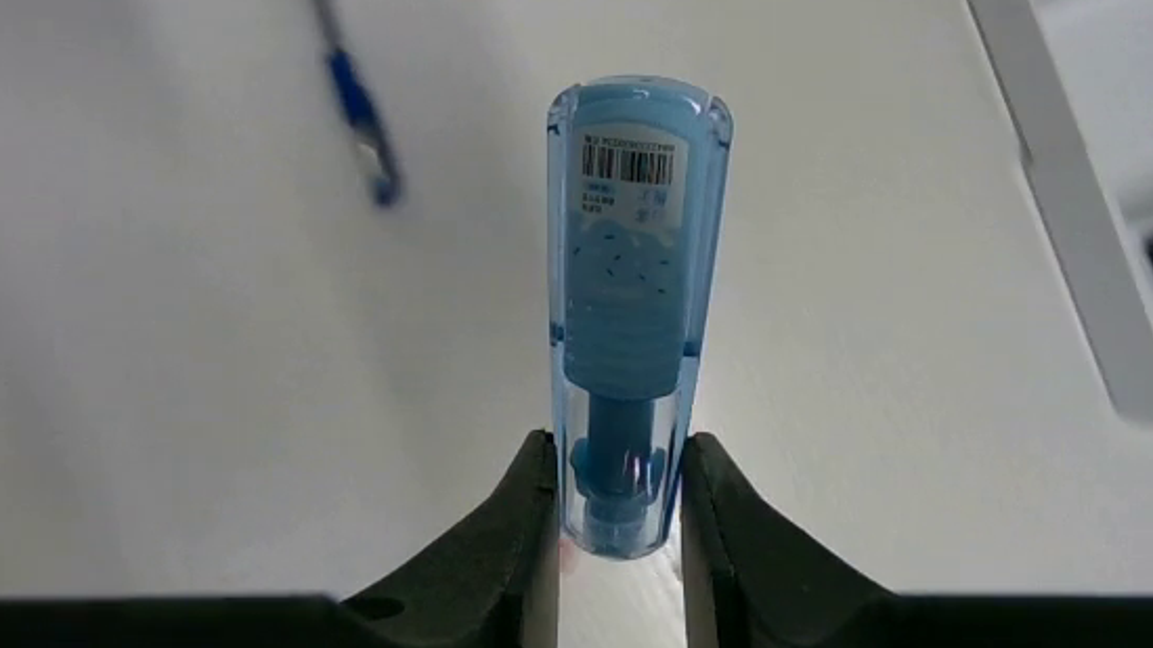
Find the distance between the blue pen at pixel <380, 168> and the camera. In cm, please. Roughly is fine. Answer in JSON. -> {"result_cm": 33}
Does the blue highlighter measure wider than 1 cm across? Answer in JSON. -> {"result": true}
